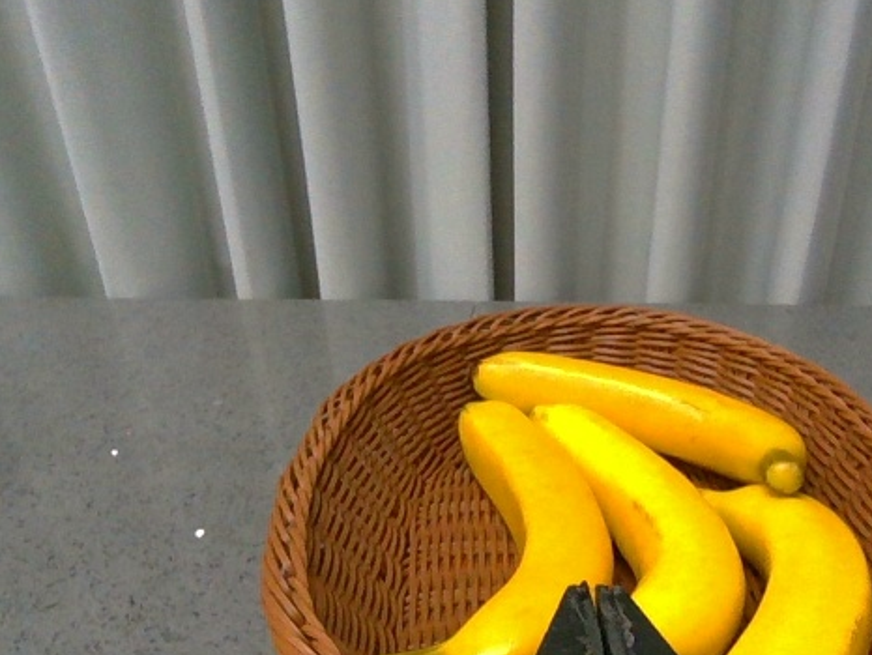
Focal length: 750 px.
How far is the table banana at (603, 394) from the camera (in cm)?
39.7
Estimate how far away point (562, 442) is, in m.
0.370
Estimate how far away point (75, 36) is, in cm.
57.0
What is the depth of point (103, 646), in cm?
30.8
